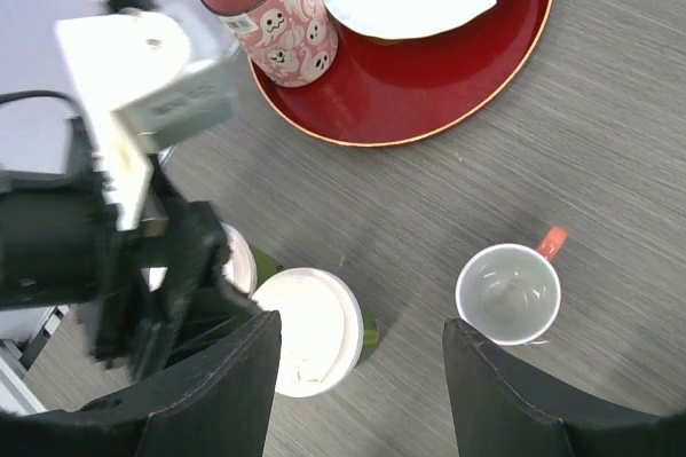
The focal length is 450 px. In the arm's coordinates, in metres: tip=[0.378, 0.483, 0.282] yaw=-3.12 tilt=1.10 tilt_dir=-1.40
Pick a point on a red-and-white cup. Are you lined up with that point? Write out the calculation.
Red-and-white cup: pixel (507, 292)
Where the gripper would land, going straight down: (446, 352)
Error right in the image ≈ 0.053 m
Error up in the image ≈ 0.040 m
Image right, in the arm's axes = (cos(yaw), sin(yaw)) = (cos(-3.12), sin(-3.12)) = (-1.000, -0.022)
Image up, in the arm's axes = (-sin(yaw), cos(yaw)) = (0.022, -1.000)
Move = error right · image right + error up · image up = 0.053 · (-1.000, -0.022) + 0.040 · (0.022, -1.000) = (-0.052, -0.041) m
Goal = tip + move = (0.378, 0.483) + (-0.052, -0.041) = (0.326, 0.442) m
Distance to move = √((-0.052)² + (-0.041)²) = 0.066 m
Lined up (within 0.02 m)? 0.066 ≥ 0.02, so no
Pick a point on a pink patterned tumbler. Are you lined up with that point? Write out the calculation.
Pink patterned tumbler: pixel (286, 34)
Where the gripper would land, going straight down: (446, 352)
Error right in the image ≈ -0.117 m
Error up in the image ≈ 0.268 m
Image right, in the arm's axes = (cos(yaw), sin(yaw)) = (cos(-3.12), sin(-3.12)) = (-1.000, -0.022)
Image up, in the arm's axes = (-sin(yaw), cos(yaw)) = (0.022, -1.000)
Move = error right · image right + error up · image up = -0.117 · (-1.000, -0.022) + 0.268 · (0.022, -1.000) = (0.123, -0.265) m
Goal = tip + move = (0.378, 0.483) + (0.123, -0.265) = (0.501, 0.218) m
Distance to move = √(0.123² + (-0.265)²) = 0.292 m
Lined up (within 0.02 m)? 0.292 ≥ 0.02, so no
